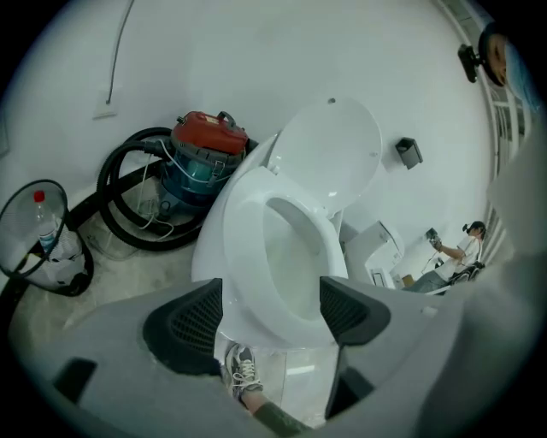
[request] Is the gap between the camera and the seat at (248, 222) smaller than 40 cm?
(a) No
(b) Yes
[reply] b
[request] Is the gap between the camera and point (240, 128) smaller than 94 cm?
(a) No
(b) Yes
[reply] b
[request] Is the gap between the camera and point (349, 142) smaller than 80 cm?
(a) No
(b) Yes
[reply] b
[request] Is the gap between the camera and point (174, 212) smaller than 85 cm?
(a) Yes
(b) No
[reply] a
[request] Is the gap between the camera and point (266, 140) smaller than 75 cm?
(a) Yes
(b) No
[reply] a
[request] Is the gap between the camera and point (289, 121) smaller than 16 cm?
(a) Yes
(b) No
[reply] b
